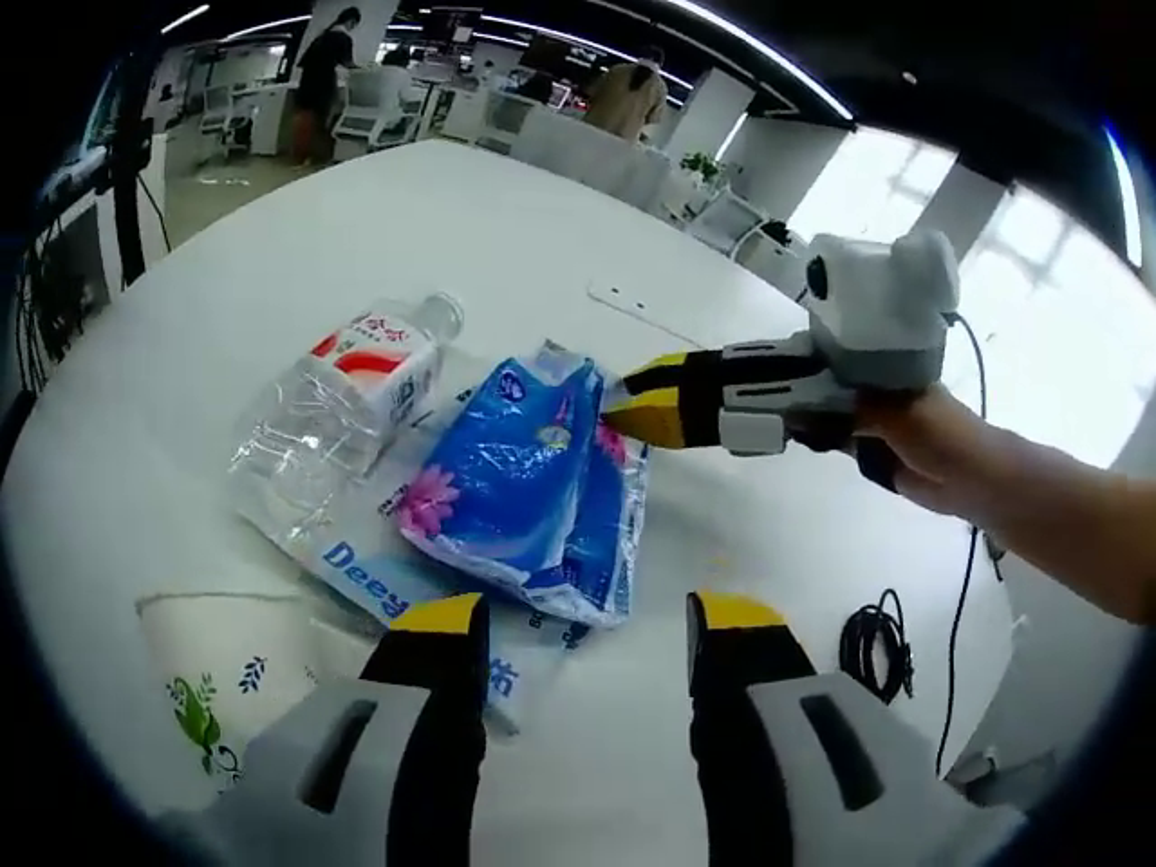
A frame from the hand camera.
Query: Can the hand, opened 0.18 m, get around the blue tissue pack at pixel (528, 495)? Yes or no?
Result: yes
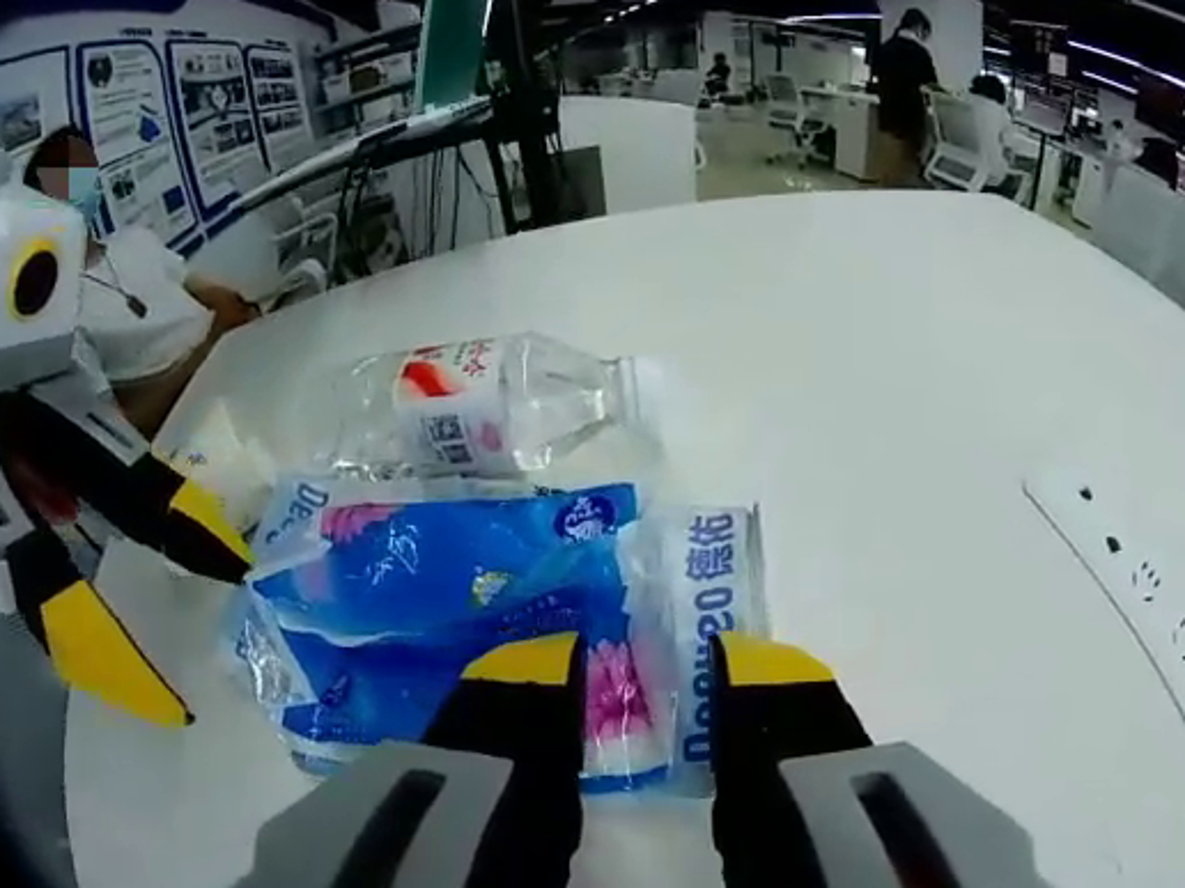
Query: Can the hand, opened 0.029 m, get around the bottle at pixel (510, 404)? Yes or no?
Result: no
